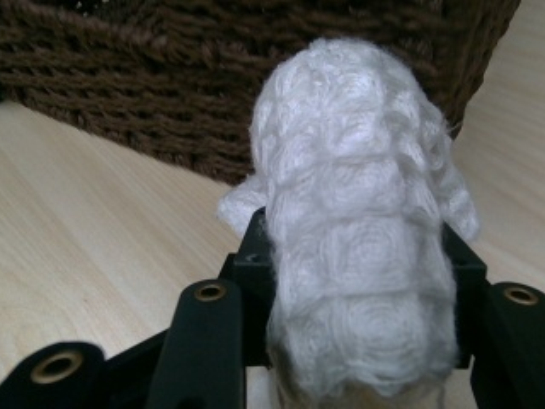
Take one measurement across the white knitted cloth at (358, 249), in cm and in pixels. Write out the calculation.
Physical span ~ 6.7 cm
Endpoints: (294, 58), (405, 385)
Span in pixels = sqrt((405 - 294)**2 + (385 - 58)**2) = 345 px
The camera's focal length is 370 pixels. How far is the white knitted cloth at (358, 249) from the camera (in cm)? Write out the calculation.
Depth = focal length * physical span / span in pixels = 370 * 6.7 / 345 = 7.2 cm
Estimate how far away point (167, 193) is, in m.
0.178
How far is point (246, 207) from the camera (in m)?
0.103
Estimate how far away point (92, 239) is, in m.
0.167
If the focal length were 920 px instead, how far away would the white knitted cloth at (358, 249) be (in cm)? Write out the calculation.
Depth = focal length * physical span / span in pixels = 920 * 6.7 / 345 = 17.9 cm
